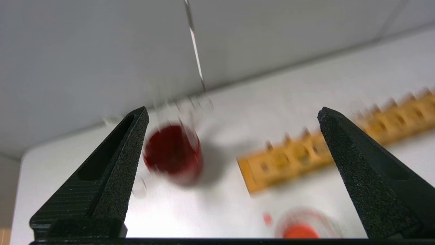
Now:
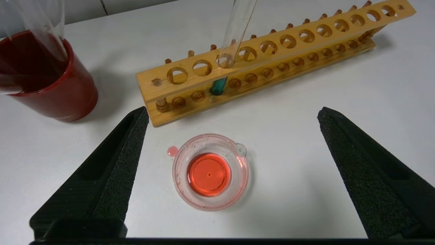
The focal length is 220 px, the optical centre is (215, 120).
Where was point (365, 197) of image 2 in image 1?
on the gripper
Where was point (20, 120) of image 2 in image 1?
[146, 182]
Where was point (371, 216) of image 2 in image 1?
on the gripper
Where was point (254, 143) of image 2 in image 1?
[344, 218]
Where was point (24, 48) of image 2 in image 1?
[165, 136]
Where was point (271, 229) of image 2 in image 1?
out of view
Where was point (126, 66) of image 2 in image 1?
[224, 138]
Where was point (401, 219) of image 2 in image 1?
on the gripper
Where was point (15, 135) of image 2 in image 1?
[143, 195]
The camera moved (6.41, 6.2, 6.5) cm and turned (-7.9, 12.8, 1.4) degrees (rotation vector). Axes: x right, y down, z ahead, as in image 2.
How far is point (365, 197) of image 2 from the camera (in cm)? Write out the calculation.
Match in image 1: it moves with the camera, so can't triangulate
Depth by eye: about 8.3 cm
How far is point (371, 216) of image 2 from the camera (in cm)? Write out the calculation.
Match in image 1: it moves with the camera, so can't triangulate
Depth by eye: about 8.0 cm
